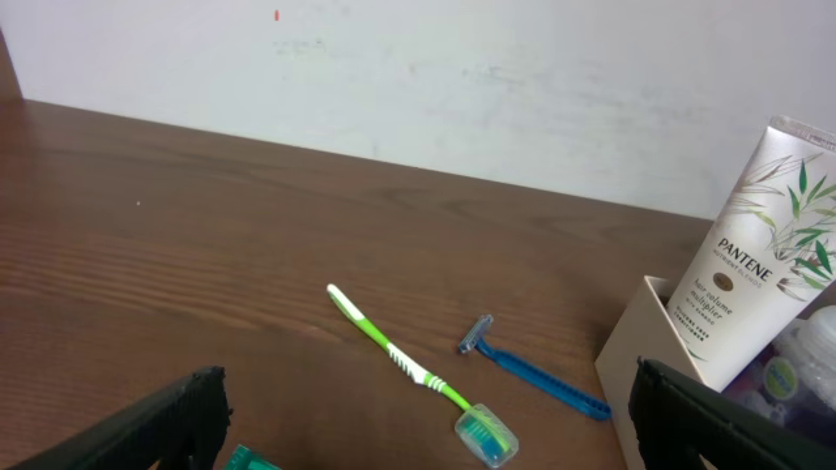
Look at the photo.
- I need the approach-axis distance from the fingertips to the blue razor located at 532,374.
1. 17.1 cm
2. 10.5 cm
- 1
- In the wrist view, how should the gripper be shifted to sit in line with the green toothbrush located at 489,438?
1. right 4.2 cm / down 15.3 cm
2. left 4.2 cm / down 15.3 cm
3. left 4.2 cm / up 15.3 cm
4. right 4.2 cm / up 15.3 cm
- 1
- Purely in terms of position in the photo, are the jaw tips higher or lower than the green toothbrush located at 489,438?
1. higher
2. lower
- 1
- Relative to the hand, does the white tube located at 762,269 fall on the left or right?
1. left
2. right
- 2
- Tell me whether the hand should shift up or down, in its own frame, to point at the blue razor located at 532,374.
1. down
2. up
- 1
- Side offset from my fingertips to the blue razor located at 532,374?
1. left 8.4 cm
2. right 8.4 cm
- 2
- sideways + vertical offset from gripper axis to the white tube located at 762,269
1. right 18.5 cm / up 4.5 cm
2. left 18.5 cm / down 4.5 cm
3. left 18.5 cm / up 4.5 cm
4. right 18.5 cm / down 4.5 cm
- 4
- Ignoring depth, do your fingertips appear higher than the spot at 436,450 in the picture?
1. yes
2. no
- 1
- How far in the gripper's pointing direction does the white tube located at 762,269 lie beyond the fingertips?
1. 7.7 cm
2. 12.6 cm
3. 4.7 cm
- 2
